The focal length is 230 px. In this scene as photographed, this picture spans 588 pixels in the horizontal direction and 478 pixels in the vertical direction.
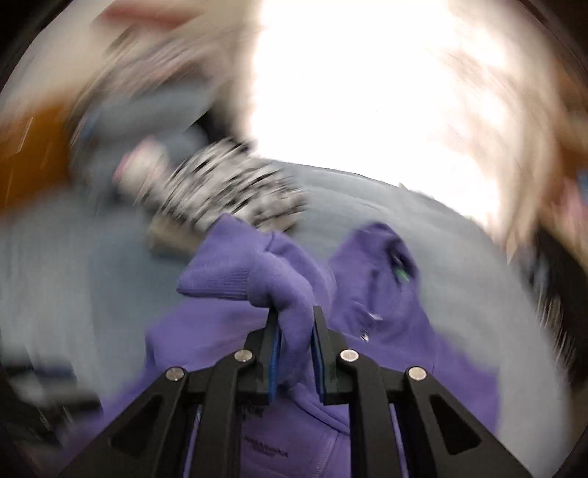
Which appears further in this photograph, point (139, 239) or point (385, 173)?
point (385, 173)

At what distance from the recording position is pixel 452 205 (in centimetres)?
101.1

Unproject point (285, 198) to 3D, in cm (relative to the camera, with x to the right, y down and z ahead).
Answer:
(-2.1, -11.6, 46.3)

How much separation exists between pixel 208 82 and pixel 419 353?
1.211 meters

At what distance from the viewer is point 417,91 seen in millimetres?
798

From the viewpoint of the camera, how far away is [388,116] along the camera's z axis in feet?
3.091

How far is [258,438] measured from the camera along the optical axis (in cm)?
17.4

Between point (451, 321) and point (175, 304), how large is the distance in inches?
19.57

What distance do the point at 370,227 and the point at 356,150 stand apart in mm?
821

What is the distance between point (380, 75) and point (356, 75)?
0.430ft

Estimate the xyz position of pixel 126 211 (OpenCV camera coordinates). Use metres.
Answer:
(-0.554, -0.138, 0.575)

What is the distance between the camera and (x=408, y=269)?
422mm

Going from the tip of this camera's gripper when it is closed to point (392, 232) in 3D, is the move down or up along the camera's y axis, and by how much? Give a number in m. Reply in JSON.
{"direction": "up", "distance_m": 0.085}

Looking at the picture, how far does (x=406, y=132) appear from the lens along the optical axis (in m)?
0.945

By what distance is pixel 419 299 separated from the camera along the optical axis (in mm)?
393

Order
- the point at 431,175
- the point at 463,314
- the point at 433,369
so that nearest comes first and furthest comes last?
the point at 433,369 < the point at 463,314 < the point at 431,175

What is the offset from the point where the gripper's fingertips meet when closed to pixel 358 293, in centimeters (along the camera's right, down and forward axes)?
(10.4, 2.9, 23.3)

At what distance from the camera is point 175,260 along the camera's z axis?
42.5cm

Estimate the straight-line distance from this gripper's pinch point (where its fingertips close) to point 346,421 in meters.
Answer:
0.173

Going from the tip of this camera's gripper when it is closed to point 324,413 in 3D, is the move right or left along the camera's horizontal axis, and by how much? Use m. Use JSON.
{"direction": "right", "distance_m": 0.031}

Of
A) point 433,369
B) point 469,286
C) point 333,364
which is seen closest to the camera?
point 333,364

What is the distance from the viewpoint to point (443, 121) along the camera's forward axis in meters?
0.821

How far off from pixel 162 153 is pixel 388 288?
2.954 ft

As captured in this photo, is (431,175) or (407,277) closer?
(407,277)

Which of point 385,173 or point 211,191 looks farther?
point 385,173

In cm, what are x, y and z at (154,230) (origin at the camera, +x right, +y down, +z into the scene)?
(-30.3, -5.0, 41.3)

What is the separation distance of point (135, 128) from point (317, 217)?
74.1cm
